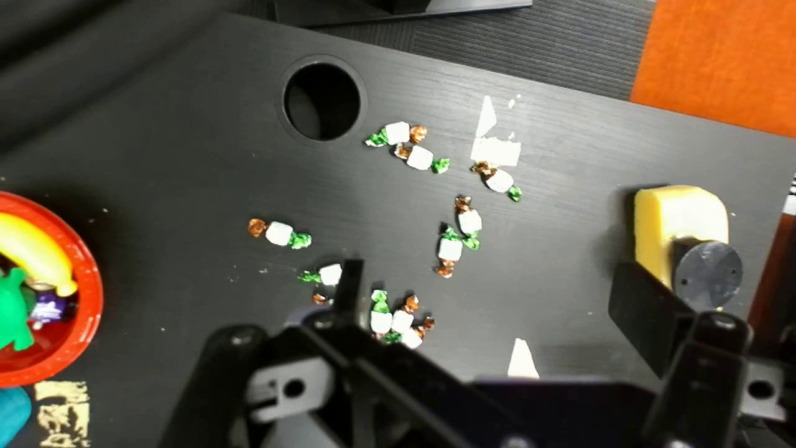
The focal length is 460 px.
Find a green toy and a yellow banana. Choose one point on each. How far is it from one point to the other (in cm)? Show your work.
Green toy: pixel (15, 330), depth ~ 37.5 cm
Yellow banana: pixel (32, 249), depth ~ 38.7 cm
Gap in the image plane ~ 6.6 cm
Depth gap = 38.7 - 37.5 = 1.2 cm
Total distance = sqrt(gap in the image plane**2 + depth gap**2) = sqrt(6.6**2 + 1.2**2) = 6.7 cm
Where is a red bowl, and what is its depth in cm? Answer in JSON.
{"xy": [28, 366], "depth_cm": 41.1}
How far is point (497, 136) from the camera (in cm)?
47.2
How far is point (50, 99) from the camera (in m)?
0.41
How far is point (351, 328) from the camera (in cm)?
11.3
